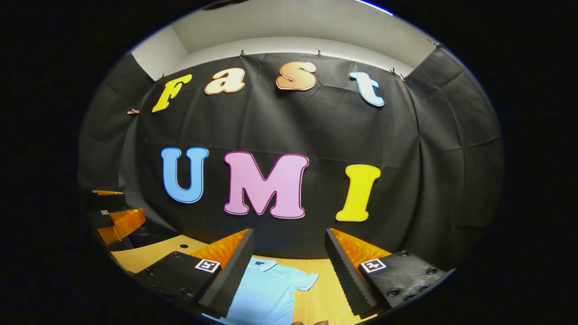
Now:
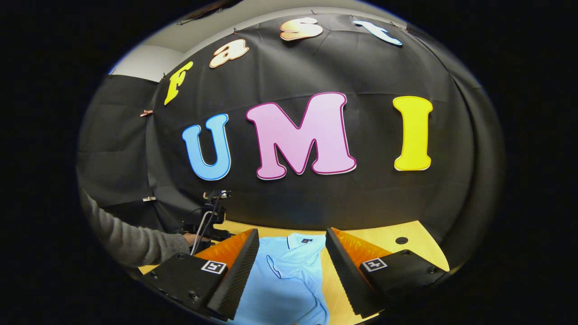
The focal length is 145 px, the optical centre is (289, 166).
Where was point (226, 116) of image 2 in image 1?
[206, 152]
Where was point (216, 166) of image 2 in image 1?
[189, 192]
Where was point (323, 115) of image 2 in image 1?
[286, 173]
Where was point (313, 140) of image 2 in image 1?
[274, 191]
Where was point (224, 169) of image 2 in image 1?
[195, 196]
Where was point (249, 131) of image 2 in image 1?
[224, 171]
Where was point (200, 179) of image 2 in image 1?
[170, 197]
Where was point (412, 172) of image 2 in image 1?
[350, 222]
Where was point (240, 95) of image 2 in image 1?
[223, 134]
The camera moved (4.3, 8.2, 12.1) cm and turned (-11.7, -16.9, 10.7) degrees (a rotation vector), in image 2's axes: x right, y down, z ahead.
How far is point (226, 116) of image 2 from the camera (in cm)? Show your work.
In image 1: (206, 152)
Lens distortion: too large to triangulate
Depth ≈ 51.3 cm
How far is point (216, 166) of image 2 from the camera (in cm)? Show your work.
In image 1: (189, 192)
Lens distortion: too large to triangulate
Depth ≈ 57.9 cm
